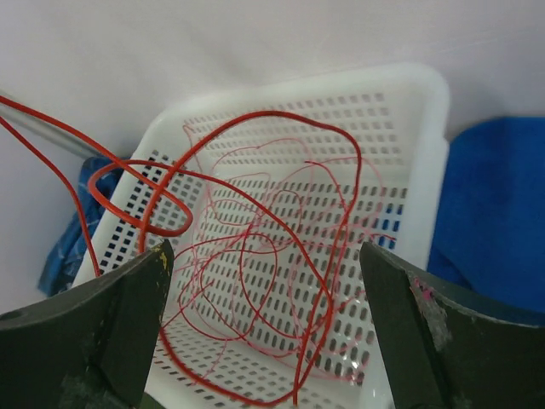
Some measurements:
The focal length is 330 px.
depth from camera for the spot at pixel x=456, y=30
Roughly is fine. about 21 centimetres
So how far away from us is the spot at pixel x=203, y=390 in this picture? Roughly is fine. about 23 centimetres
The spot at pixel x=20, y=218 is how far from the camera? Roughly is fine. about 56 centimetres
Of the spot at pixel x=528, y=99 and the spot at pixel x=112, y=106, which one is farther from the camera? the spot at pixel x=112, y=106
